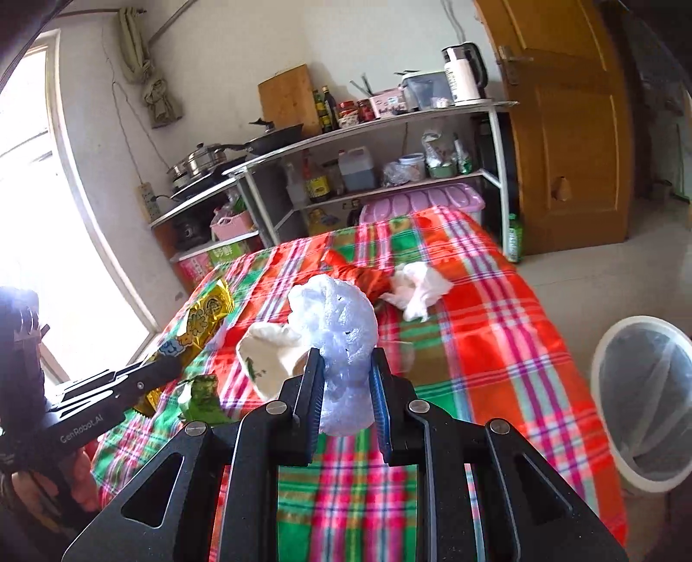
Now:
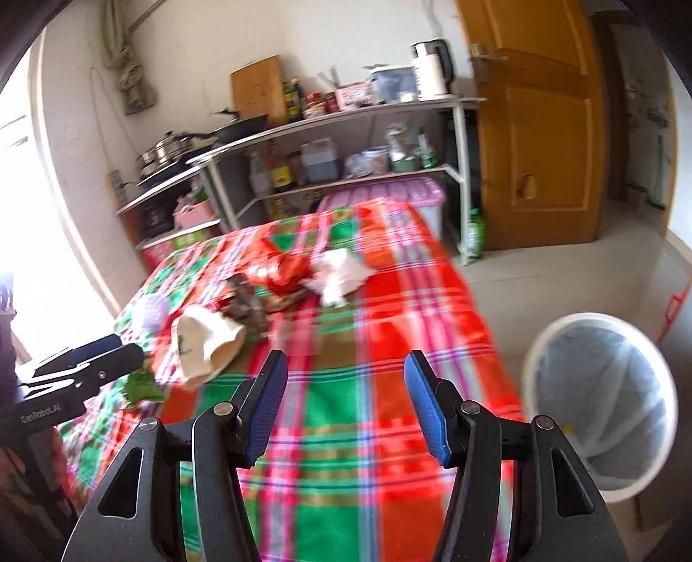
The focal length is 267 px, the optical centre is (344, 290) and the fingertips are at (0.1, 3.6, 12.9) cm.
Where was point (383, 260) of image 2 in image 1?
[455, 272]
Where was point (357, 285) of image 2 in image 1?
[437, 298]
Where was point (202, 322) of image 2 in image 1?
[270, 340]
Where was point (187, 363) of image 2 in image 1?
[265, 386]
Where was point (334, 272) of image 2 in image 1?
[419, 286]
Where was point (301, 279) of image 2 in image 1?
[382, 293]
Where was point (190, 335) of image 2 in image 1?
[259, 355]
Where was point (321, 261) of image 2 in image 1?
[402, 275]
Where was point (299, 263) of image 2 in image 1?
[378, 277]
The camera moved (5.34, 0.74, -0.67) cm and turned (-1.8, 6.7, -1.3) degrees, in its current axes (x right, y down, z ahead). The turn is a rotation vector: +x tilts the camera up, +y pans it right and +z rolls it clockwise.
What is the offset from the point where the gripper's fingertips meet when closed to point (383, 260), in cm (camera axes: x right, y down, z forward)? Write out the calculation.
In image 1: (455, 272)
Lens distortion: too large to triangulate
Depth by eye ≈ 34.2 cm
Right of the camera = (x - centre x) * depth / focal length = (383 - 344) * 34.2 / 267 = 5.0 cm
Down from the camera = (y - centre y) * depth / focal length = (260 - 290) * 34.2 / 267 = -3.8 cm
Offset = (right, down, depth) - fingertips = (5.0, -3.8, 34.2) - (0.1, 3.6, 12.9) = (4.9, -7.4, 21.3) cm
If I closed now, would that point be between the fingertips? no
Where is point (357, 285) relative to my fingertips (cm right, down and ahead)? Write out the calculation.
In image 1: (437, 298)
Lens distortion: too large to triangulate
Depth by eye ≈ 29.4 cm
Right of the camera = (x - centre x) * depth / focal length = (357 - 344) * 29.4 / 267 = 1.4 cm
Down from the camera = (y - centre y) * depth / focal length = (285 - 290) * 29.4 / 267 = -0.6 cm
Offset = (right, down, depth) - fingertips = (1.4, -0.6, 29.4) - (0.1, 3.6, 12.9) = (1.3, -4.2, 16.5) cm
If I closed now, would that point be between the fingertips? no
